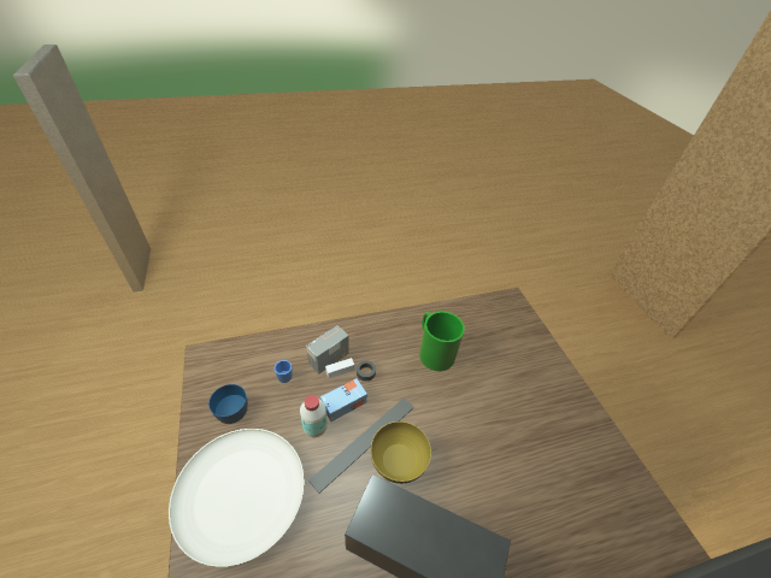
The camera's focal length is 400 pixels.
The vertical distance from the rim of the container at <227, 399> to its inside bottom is 4 centimetres.
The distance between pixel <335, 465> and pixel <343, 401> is 13 centimetres.
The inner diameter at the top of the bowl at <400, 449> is 12 centimetres.
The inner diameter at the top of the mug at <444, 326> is 9 centimetres.
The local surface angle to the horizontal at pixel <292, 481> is 21 degrees.
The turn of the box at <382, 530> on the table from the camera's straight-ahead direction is 69 degrees.
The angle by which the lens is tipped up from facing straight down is 45 degrees.
